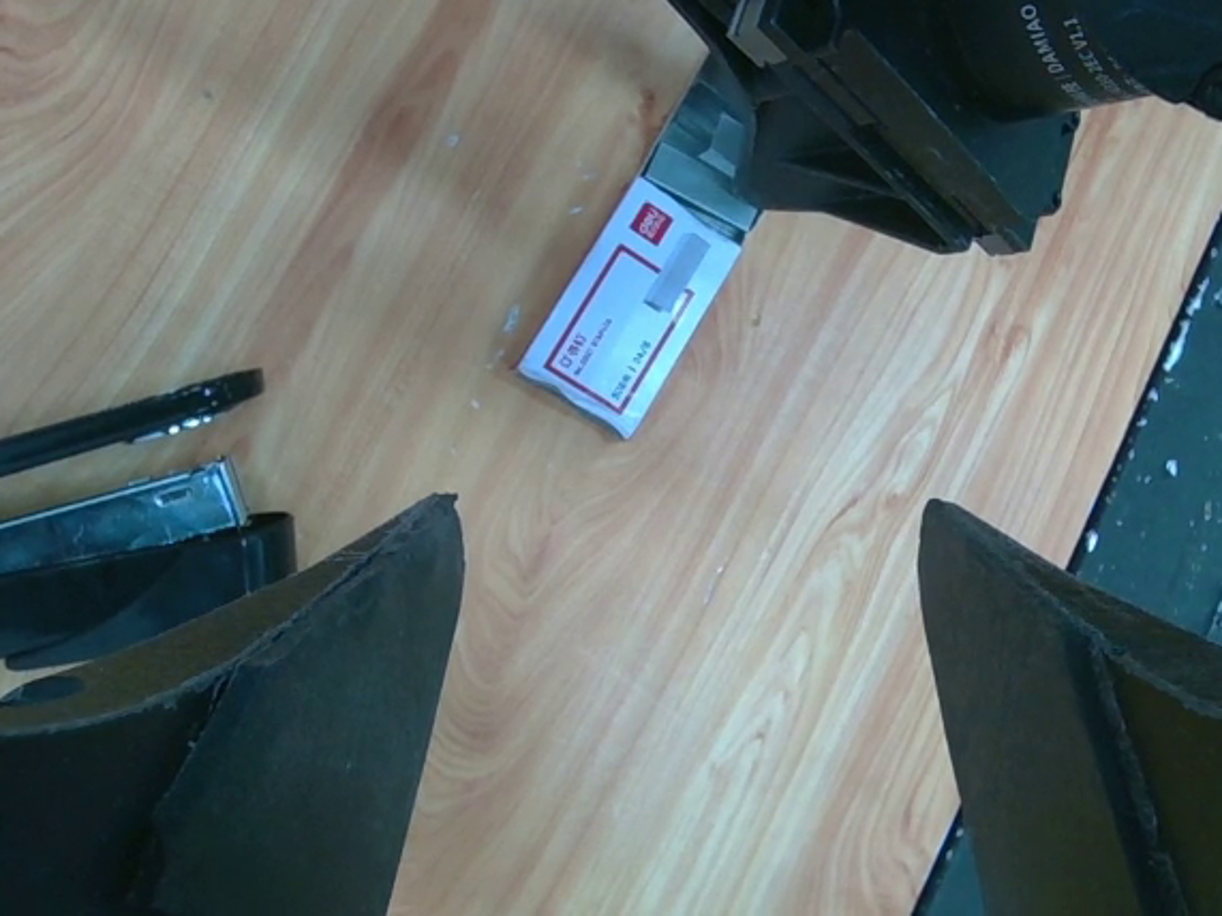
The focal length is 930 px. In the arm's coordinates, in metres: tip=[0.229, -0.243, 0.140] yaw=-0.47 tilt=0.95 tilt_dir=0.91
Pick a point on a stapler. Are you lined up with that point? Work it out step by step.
Stapler: pixel (31, 531)
Going straight down, the gripper lands at: (577, 481)
Gap right in the picture ≈ -0.135 m
Gap up in the picture ≈ -0.011 m
Picture right, in the arm's axes = (cos(yaw), sin(yaw)) = (cos(-0.47), sin(-0.47)) = (0.892, -0.453)
Picture up, in the arm's axes = (-sin(yaw), cos(yaw)) = (0.453, 0.892)
Move = gap right × picture right + gap up × picture up = -0.135 × (0.892, -0.453) + (-0.011) × (0.453, 0.892) = (-0.125, 0.051) m
Goal = tip + move = (0.229, -0.243) + (-0.125, 0.051) = (0.104, -0.192) m
Length of the move = √((-0.125)² + 0.051²) = 0.135 m
Lined up (within 0.02 m)? 0.135 ≥ 0.02, so no
